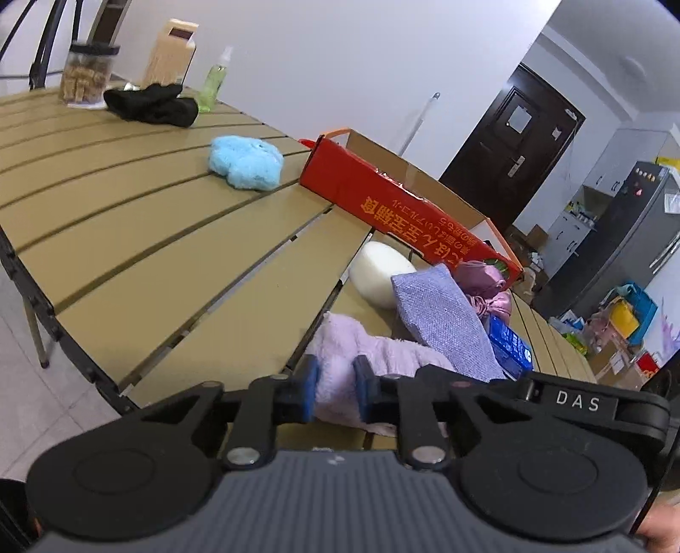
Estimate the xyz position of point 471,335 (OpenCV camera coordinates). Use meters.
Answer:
(0.109, 0.041, 0.240)

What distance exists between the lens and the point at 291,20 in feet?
4.275

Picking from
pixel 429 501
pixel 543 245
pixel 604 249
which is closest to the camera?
pixel 429 501

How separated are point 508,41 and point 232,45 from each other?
156.5 centimetres

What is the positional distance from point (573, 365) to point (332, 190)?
0.538 meters

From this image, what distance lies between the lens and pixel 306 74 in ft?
4.709

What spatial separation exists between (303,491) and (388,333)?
0.208 metres

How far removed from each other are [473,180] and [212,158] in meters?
3.852

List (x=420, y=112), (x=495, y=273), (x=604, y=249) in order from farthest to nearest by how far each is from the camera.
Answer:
(x=604, y=249) > (x=420, y=112) > (x=495, y=273)

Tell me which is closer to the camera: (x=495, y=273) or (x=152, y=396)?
(x=152, y=396)

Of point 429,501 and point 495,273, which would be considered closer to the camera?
point 429,501

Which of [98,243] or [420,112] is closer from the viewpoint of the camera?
[98,243]

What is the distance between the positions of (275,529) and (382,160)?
60.3cm

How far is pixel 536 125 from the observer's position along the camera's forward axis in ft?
9.534

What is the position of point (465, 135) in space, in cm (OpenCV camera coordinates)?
(64.6, -74.9, 137.9)

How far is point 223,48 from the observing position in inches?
57.87

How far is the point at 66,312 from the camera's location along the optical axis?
0.121m

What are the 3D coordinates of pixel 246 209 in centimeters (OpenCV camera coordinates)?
(-8.5, -7.1, 28.6)

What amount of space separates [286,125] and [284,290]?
1.648 m

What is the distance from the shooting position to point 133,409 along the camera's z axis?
114 millimetres

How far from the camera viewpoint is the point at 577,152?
2830 mm

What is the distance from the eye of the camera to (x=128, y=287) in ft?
0.512

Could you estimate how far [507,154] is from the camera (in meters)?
3.202
